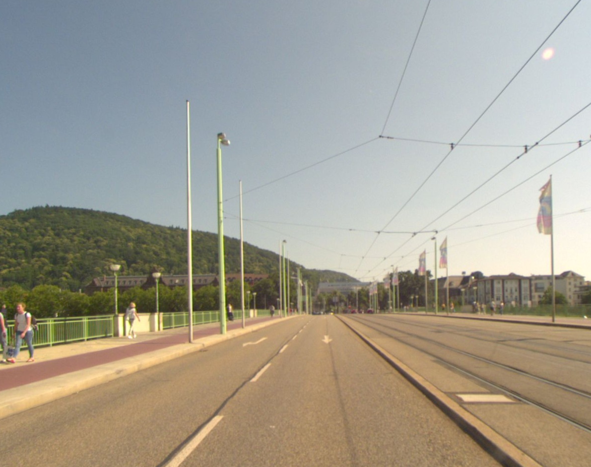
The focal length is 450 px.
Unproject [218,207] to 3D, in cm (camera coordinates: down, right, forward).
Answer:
(-125, -405, 2516)

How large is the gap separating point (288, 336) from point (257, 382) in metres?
14.8

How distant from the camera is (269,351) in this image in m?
16.4

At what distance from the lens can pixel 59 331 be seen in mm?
17432

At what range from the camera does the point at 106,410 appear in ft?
24.9

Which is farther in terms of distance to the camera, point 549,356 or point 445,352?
point 445,352

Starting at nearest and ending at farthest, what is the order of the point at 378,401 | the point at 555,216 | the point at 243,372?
the point at 378,401 → the point at 243,372 → the point at 555,216

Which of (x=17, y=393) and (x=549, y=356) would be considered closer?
(x=17, y=393)

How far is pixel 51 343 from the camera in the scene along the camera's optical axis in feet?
55.2

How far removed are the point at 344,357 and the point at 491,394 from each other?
22.6 ft

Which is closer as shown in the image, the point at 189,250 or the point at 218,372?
the point at 218,372

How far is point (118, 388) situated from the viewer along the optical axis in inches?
380

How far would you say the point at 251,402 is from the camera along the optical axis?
7.66m

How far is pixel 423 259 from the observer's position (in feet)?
223

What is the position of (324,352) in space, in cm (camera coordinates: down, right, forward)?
(422, 105, 1558)

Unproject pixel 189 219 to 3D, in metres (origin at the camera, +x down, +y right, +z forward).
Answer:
(-0.46, -4.26, 19.00)

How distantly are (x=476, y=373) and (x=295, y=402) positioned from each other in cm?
433

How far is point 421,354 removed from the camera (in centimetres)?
1320

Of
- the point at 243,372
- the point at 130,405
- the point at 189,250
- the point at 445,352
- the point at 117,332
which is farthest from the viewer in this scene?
the point at 117,332

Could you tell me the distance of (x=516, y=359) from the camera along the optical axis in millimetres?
11312

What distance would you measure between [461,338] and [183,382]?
12.5 meters

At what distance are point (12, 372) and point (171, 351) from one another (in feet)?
18.0

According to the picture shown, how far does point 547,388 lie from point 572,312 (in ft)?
107
